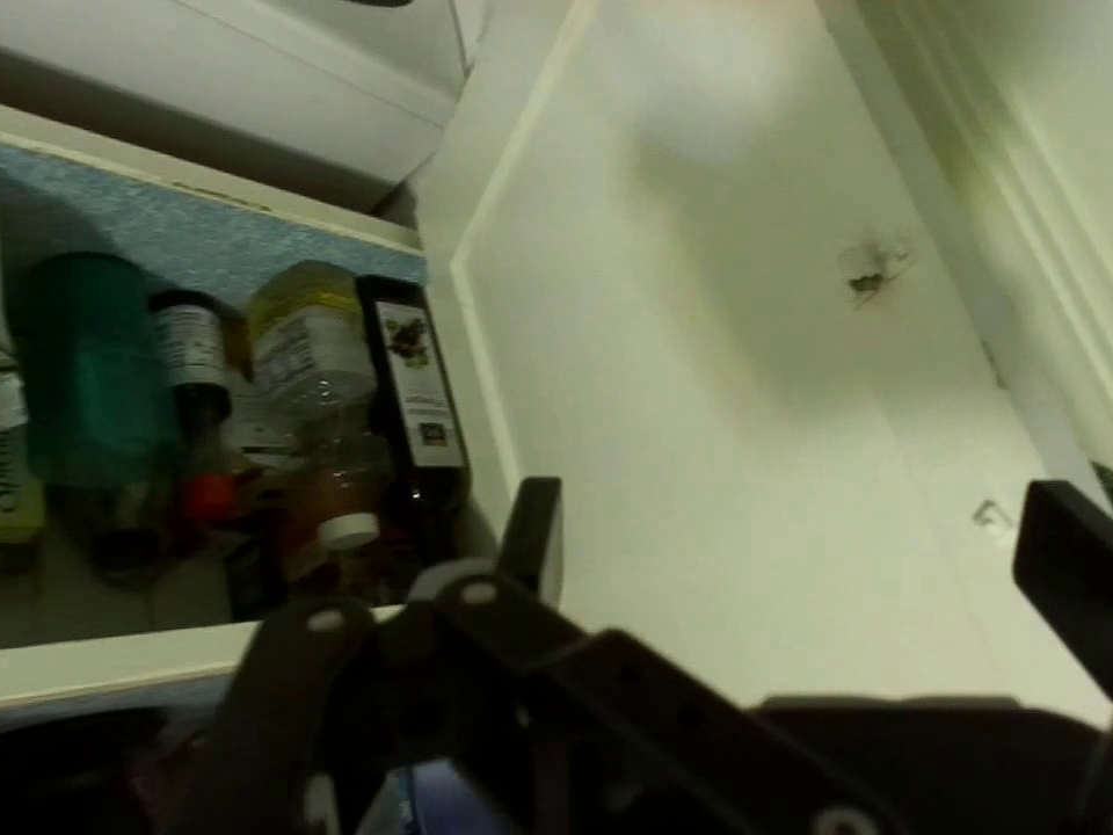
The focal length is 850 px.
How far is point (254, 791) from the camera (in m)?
0.08
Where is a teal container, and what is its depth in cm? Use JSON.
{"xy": [103, 427], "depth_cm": 56.6}
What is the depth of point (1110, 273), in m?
0.48
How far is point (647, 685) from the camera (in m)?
0.09
